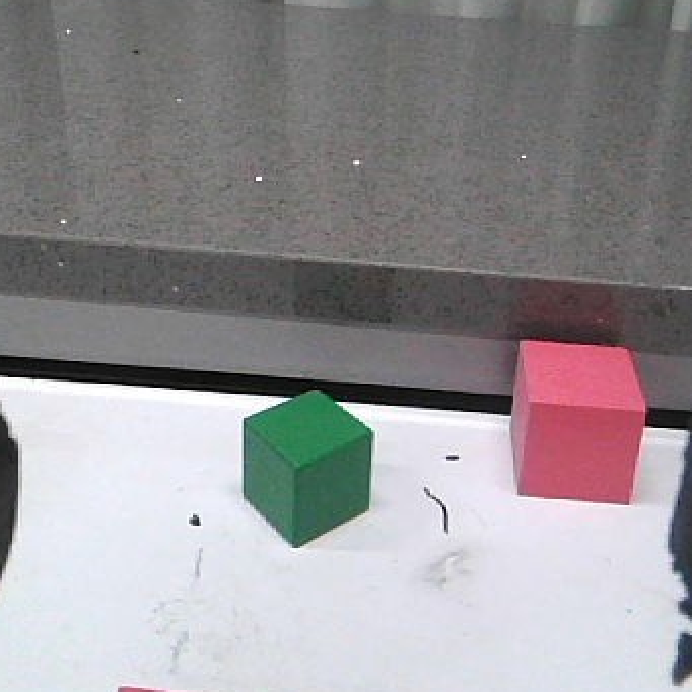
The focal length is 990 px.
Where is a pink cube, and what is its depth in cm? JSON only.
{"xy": [579, 398], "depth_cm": 50.6}
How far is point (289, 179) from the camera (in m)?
0.660
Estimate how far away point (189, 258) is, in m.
0.566
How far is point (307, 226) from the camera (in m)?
0.596
